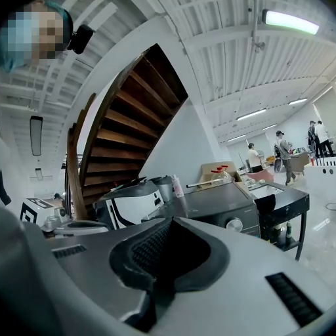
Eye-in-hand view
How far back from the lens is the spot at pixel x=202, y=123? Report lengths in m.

1.76 m

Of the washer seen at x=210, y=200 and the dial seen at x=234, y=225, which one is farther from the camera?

The washer

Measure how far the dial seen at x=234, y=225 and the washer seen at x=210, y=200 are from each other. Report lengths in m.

0.24 m

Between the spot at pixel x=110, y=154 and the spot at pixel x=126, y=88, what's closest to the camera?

The spot at pixel x=126, y=88

